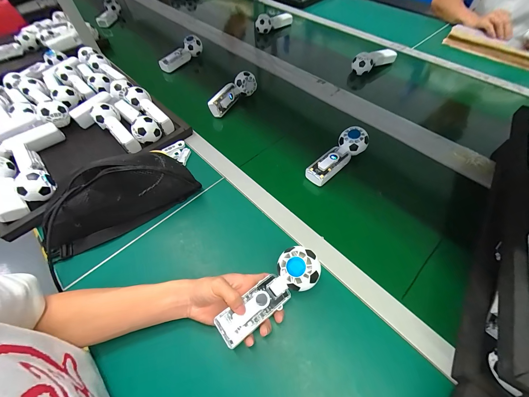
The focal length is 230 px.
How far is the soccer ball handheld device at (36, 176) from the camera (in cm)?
49.5
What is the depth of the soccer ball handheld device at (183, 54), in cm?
78.3
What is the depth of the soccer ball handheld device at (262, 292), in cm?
33.1
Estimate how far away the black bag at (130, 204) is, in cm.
43.3
